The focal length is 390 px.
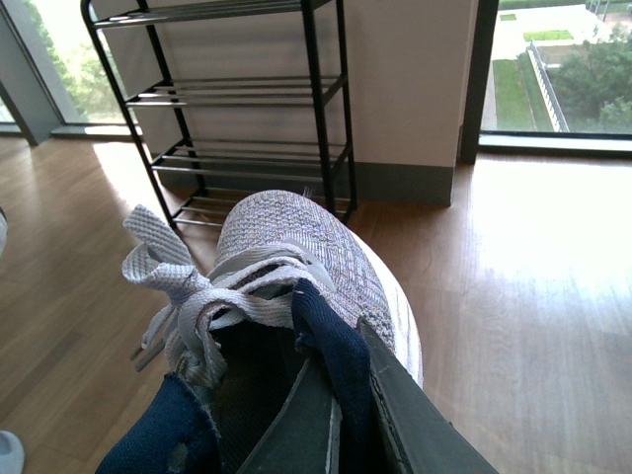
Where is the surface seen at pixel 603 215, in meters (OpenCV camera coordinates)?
(0.719, -0.065, 0.974)

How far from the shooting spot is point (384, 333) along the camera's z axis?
13.1 centimetres

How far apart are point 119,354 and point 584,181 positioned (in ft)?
4.214

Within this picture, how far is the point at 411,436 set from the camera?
6.1 centimetres

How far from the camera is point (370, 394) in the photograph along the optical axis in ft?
0.238

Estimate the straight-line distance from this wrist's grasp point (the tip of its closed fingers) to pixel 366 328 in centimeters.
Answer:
1.2

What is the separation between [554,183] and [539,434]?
30.67 inches

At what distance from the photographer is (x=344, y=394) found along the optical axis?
6.9 cm

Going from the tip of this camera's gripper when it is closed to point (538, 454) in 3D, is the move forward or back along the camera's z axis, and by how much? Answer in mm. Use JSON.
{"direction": "forward", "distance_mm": 470}

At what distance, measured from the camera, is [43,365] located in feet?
2.747

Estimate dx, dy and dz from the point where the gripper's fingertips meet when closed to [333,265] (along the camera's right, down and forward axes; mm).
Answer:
(-2, -14, 44)

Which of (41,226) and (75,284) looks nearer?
(75,284)

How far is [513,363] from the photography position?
68.2 cm

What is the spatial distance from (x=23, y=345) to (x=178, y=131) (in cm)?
75.1

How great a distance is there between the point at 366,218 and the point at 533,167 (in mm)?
577

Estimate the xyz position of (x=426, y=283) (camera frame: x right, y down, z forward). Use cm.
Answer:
(23.4, 9.0, 83.9)

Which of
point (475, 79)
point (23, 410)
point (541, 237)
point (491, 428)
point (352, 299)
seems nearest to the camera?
point (352, 299)

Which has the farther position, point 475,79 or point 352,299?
point 475,79

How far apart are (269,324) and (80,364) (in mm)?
903

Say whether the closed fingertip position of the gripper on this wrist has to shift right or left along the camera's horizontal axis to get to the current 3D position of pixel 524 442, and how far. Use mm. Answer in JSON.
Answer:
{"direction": "right", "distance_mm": 304}

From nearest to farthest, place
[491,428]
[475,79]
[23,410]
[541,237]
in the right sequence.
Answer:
[491,428] < [23,410] < [541,237] < [475,79]

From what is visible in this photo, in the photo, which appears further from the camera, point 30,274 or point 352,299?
point 30,274

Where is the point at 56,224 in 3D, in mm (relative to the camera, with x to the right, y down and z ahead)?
(-879, -58, 1321)

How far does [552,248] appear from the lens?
0.896 m

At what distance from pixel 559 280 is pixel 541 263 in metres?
0.058

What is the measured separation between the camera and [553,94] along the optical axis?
1259 millimetres

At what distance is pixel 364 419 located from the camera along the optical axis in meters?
0.069
